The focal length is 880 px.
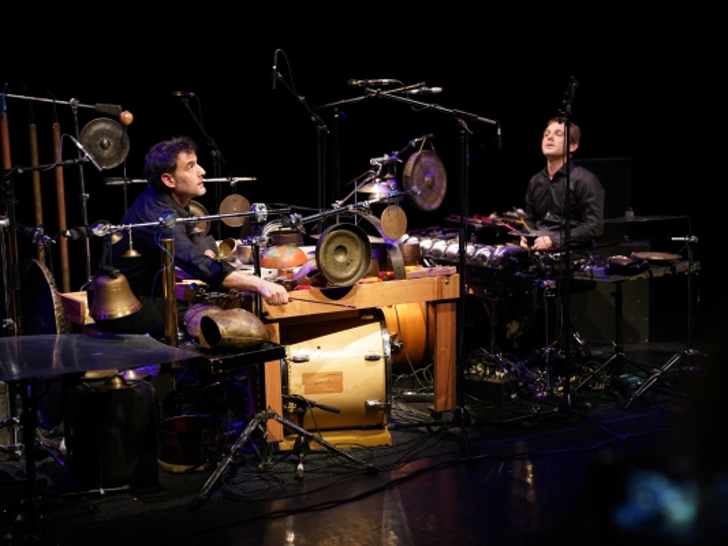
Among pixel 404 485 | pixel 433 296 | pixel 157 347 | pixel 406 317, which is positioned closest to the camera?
pixel 157 347

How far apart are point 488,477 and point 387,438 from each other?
77cm

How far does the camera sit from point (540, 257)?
6107 mm

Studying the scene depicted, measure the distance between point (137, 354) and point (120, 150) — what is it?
327 cm

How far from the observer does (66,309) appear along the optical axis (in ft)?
18.4

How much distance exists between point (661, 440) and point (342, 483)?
3423 millimetres

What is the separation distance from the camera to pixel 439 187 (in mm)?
5896

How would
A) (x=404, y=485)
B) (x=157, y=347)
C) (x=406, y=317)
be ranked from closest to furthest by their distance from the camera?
(x=157, y=347), (x=404, y=485), (x=406, y=317)

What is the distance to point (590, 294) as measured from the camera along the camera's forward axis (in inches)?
313

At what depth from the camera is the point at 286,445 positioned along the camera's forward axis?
5.19 meters

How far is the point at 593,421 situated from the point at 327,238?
2178 mm

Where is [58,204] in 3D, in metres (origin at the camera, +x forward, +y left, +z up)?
(6.58, 2.29, 0.52)

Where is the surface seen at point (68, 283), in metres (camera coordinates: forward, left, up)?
(6.56, 2.20, -0.08)

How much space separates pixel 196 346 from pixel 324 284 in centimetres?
97

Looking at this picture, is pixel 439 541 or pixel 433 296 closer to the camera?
pixel 439 541

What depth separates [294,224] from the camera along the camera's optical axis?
184 inches

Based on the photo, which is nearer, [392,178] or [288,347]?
[288,347]

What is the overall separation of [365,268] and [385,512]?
1517 millimetres

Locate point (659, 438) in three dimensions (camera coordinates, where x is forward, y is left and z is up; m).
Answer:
(1.52, -0.50, -0.28)

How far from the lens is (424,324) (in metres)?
6.69

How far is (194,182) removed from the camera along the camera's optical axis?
5234 millimetres

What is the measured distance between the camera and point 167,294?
453 centimetres

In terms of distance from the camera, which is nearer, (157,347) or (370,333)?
(157,347)
